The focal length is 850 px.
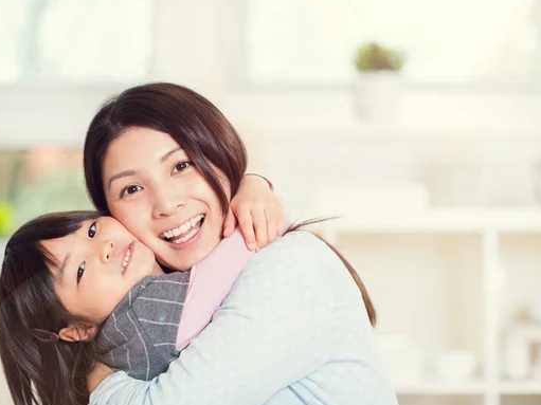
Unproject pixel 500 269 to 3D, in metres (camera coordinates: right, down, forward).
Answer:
(0.81, 0.24, 3.00)

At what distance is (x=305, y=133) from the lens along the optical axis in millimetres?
2863

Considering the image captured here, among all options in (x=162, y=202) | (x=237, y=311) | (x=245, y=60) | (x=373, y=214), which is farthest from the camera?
(x=245, y=60)

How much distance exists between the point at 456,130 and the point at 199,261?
175 centimetres

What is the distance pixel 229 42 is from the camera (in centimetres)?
309

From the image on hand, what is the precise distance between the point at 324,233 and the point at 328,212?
0.22 ft

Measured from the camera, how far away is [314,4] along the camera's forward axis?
3114 mm

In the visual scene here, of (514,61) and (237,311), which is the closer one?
(237,311)

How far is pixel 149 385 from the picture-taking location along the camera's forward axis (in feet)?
3.62

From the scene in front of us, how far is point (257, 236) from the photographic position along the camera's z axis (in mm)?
1248

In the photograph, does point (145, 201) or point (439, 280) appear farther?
point (439, 280)

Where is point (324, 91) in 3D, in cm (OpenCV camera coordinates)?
(20, -41, 310)

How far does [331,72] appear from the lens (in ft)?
10.3

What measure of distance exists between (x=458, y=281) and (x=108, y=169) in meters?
1.89

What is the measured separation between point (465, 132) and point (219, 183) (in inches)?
67.1

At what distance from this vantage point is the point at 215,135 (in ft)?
4.36

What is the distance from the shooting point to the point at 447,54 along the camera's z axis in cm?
316

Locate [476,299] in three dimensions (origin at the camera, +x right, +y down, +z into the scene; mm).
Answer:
(667, 315, 2733)

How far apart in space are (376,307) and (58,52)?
1.49m

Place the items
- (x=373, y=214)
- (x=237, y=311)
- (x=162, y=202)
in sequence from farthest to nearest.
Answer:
(x=373, y=214) > (x=162, y=202) > (x=237, y=311)

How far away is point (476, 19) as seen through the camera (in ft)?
10.4

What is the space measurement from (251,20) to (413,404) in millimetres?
1505

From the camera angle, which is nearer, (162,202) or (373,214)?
(162,202)
